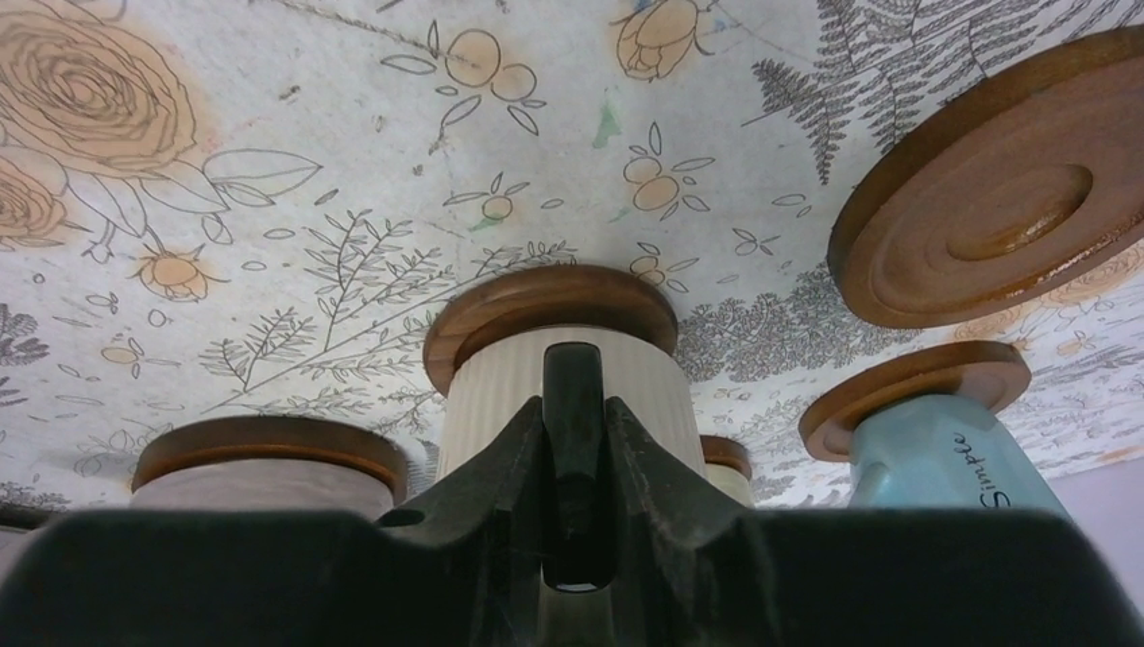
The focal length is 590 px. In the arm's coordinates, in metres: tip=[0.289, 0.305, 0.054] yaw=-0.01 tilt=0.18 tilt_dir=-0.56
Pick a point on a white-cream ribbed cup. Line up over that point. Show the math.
White-cream ribbed cup: pixel (498, 378)
Going straight down, the gripper lands at: (554, 279)
Gap right in the image ≈ -0.020 m
Gap up in the image ≈ -0.018 m
Image right, in the arm's axes = (cos(yaw), sin(yaw)) = (cos(-0.01), sin(-0.01)) = (1.000, -0.010)
Image up, in the arm's axes = (-sin(yaw), cos(yaw)) = (0.010, 1.000)
Move = gap right · image right + gap up · image up = -0.020 · (1.000, -0.010) + (-0.018) · (0.010, 1.000) = (-0.020, -0.018) m
Goal = tip + move = (0.289, 0.305) + (-0.020, -0.018) = (0.269, 0.287) m
Length of the move = √((-0.020)² + (-0.018)²) = 0.027 m
Lined up before moving (within 0.02 m)? 0.027 ≥ 0.02, so no
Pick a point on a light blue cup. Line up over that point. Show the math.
Light blue cup: pixel (939, 457)
Going straight down, the gripper lands at: (554, 279)
Gap right in the image ≈ 0.159 m
Gap up in the image ≈ -0.105 m
Image right, in the arm's axes = (cos(yaw), sin(yaw)) = (cos(-0.01), sin(-0.01)) = (1.000, -0.010)
Image up, in the arm's axes = (-sin(yaw), cos(yaw)) = (0.010, 1.000)
Move = gap right · image right + gap up · image up = 0.159 · (1.000, -0.010) + (-0.105) · (0.010, 1.000) = (0.158, -0.107) m
Goal = tip + move = (0.289, 0.305) + (0.158, -0.107) = (0.447, 0.198) m
Length of the move = √(0.158² + (-0.107)²) = 0.191 m
Lined up before moving (within 0.02 m)? 0.191 ≥ 0.02, so no
